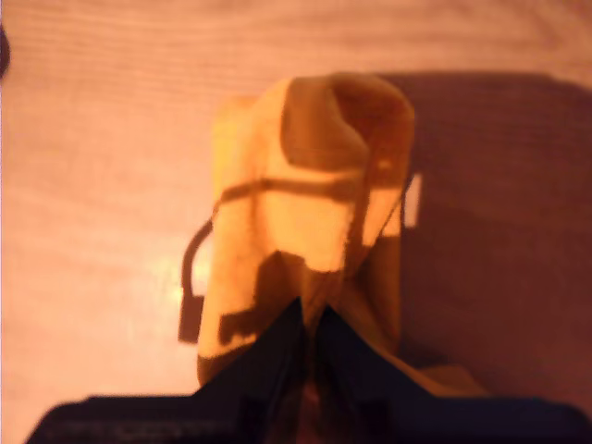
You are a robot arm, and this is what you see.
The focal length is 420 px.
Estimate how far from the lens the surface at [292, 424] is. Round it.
around 10 centimetres
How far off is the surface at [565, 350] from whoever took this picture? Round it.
around 17 centimetres
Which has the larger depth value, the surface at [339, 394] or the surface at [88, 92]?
the surface at [88, 92]
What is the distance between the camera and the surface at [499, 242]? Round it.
around 16 centimetres
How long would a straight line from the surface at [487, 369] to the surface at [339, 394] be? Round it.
around 10 centimetres
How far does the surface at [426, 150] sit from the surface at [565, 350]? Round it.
around 10 centimetres
